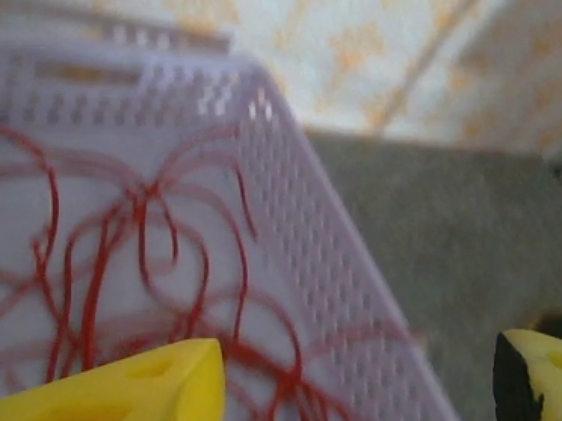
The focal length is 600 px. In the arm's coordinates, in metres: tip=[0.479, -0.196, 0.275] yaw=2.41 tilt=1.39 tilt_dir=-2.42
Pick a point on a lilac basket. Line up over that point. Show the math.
Lilac basket: pixel (124, 89)
Where the gripper would land: below the image
Offset right in the image ≈ -0.068 m
Offset up in the image ≈ 0.291 m
Image right, in the arm's axes = (cos(yaw), sin(yaw)) = (cos(2.41), sin(2.41)) = (-0.744, 0.668)
Image up, in the arm's axes = (-sin(yaw), cos(yaw)) = (-0.668, -0.744)
Move = offset right · image right + offset up · image up = -0.068 · (-0.744, 0.668) + 0.291 · (-0.668, -0.744) = (-0.144, -0.262) m
New position = tip + move = (0.479, -0.196) + (-0.144, -0.262) = (0.335, -0.458) m
Length of the move = √((-0.144)² + (-0.262)²) = 0.299 m
Lined up already (within 0.02 m)? 0.299 ≥ 0.02, so no
